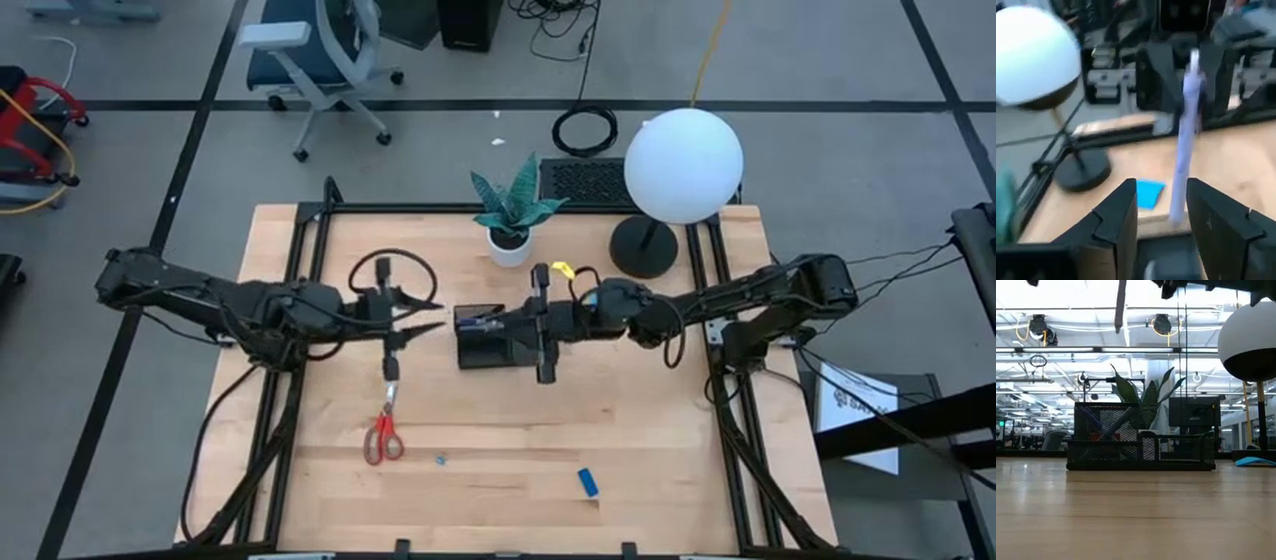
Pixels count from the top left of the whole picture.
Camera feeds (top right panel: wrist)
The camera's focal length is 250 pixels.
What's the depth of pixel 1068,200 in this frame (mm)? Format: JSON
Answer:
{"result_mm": 595}
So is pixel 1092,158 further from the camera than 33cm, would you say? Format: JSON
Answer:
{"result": true}
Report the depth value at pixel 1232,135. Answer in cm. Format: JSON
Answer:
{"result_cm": 63.6}
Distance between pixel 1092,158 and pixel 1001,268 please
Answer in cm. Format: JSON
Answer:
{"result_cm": 64.4}
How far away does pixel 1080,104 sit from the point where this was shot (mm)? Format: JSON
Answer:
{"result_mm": 3645}
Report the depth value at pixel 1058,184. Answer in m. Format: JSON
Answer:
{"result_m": 0.617}
